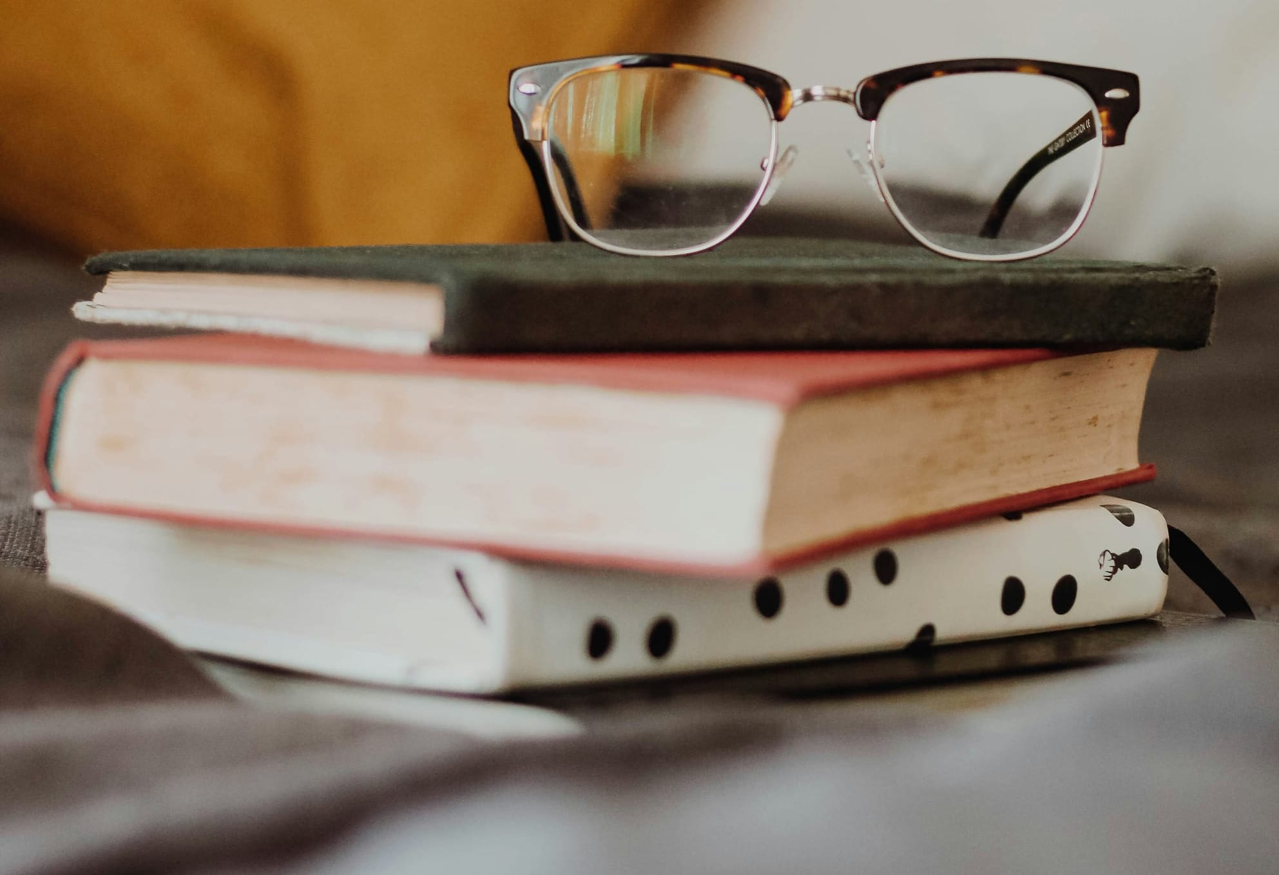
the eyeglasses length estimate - 14 centimetres
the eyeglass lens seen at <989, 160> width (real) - 5 centimetres
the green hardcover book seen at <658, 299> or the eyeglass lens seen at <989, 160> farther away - The eyeglass lens
